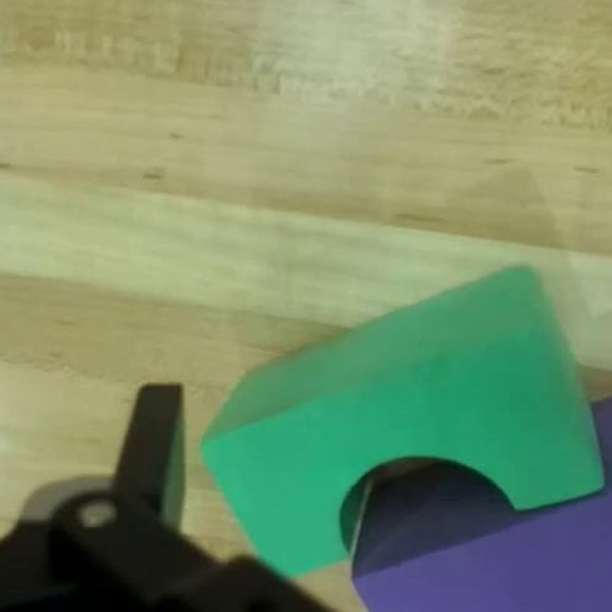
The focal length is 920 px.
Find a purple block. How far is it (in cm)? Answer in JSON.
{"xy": [600, 564], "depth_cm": 18.0}
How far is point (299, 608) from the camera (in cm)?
9.0
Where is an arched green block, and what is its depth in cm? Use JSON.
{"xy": [444, 383], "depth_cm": 17.7}
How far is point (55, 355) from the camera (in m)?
0.241
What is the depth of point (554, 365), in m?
0.172
